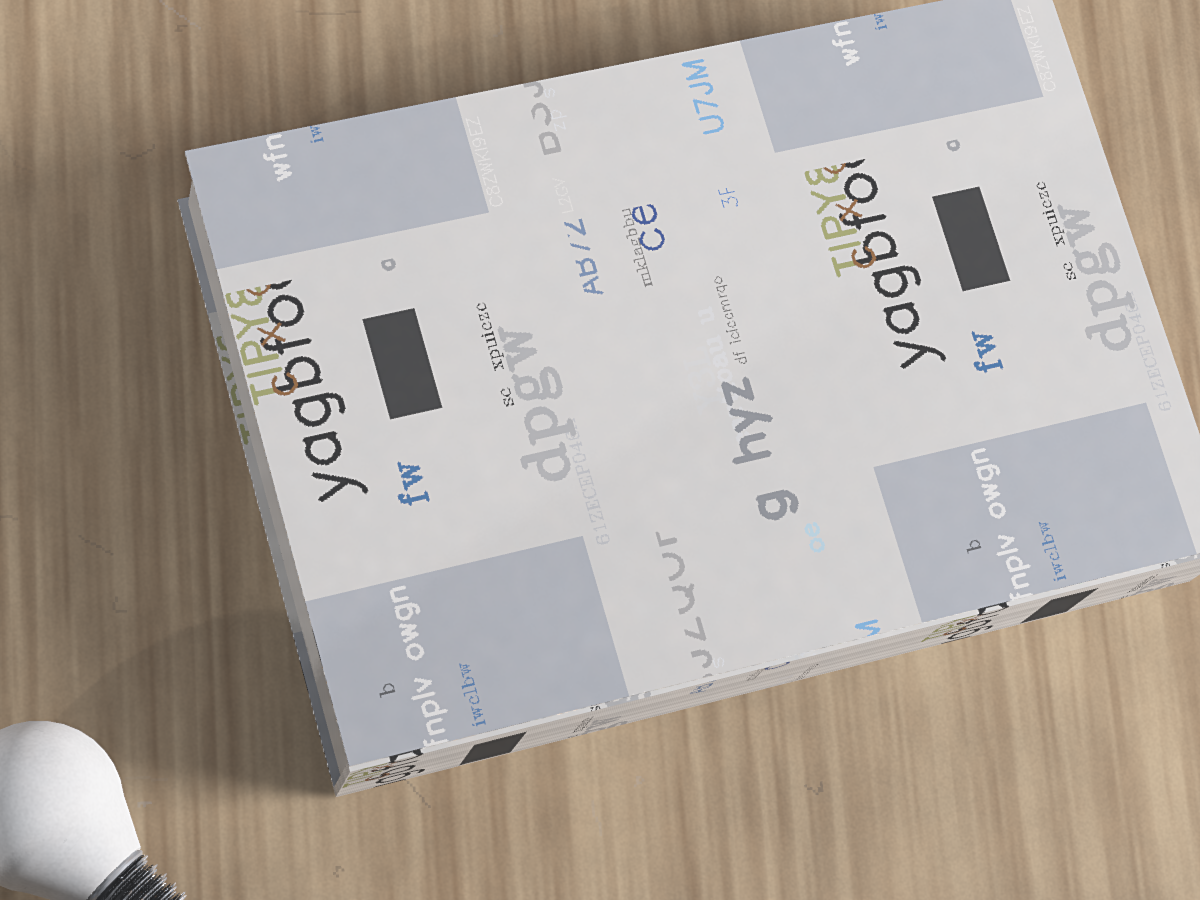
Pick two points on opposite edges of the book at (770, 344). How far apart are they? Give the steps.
Actual size ≈ 20.3 cm
Endpoints: (251, 476), (1137, 252)
Size in pixels = √((1137 - 251)² + (476 - 252)²) = 914 px
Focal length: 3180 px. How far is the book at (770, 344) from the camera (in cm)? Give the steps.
Depth = focal length · actual size / size in pixels = 3180 · 20.3 / 914 = 70.6 cm
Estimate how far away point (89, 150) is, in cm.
70.4
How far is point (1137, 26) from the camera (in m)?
0.76
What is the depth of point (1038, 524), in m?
0.69
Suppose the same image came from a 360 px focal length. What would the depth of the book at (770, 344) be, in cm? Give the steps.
Depth = focal length · actual size / size in pixels = 360 · 20.3 / 914 = 8.0 cm
